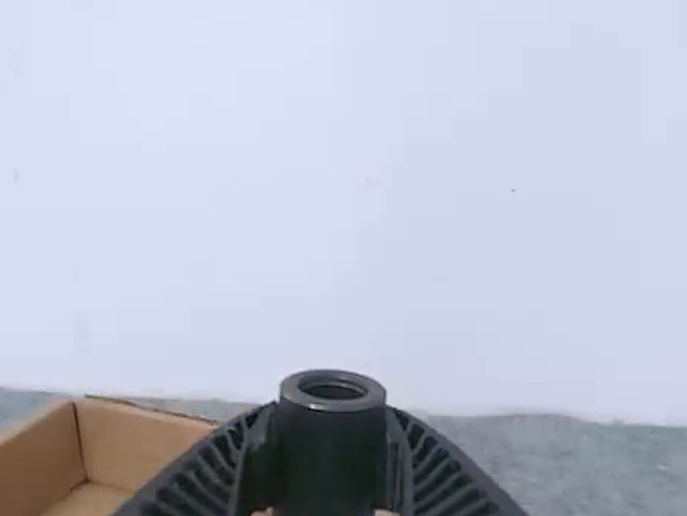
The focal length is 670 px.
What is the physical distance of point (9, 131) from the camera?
343 mm

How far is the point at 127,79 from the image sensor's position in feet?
1.096

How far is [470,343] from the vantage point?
36.6 centimetres

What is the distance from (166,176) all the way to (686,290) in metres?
0.279

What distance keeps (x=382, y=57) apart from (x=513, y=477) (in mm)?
210

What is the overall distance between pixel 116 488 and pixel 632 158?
288 mm

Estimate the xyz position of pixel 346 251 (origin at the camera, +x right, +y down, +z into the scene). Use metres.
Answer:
(0.002, -0.004, 0.354)

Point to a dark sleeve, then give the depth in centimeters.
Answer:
(328,480), 11.0 centimeters

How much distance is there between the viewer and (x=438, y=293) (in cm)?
35.9

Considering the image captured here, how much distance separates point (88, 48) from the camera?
331mm

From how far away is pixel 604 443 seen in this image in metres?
0.347

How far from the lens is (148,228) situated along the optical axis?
35.4 centimetres

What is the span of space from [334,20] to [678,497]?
10.85 inches

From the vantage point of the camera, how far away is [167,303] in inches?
14.36

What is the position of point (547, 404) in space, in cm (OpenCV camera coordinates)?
(11.6, 8.4, 37.5)
